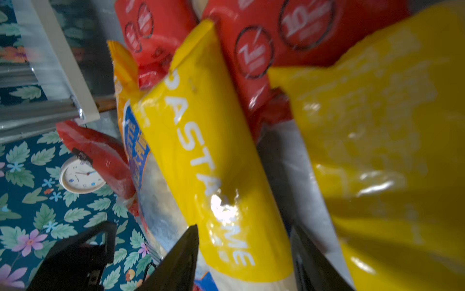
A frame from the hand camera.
Q: How far to the side of the end effector does the red pack located at (x=157, y=23) lie? Tell me briefly.
A: About 5.9 cm to the left.
Q: How far to the side of the end effector does the yellow spaghetti pack located at (x=191, y=120) lie? Tell me briefly.
A: About 2.7 cm to the left.
Q: From the tips of the fingers, how far forward along the approach axis is the red pack located at (x=157, y=23)? Tell me briefly.
A: 7.7 cm from the fingertips.
Q: Compute the distance along the gripper's forward axis from the finger tips to the yellow spaghetti pack located at (x=191, y=120). Tell me briefly.
A: 2.4 cm more.
